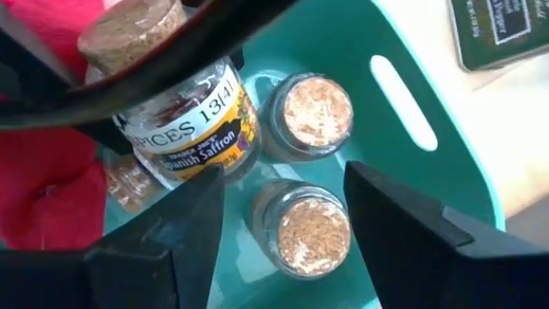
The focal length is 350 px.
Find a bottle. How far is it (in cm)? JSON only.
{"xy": [298, 220], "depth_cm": 13.9}
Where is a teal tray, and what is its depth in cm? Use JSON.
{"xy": [327, 38], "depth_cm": 16.8}
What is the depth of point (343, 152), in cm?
20.0
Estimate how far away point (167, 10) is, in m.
0.089
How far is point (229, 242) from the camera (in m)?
0.191
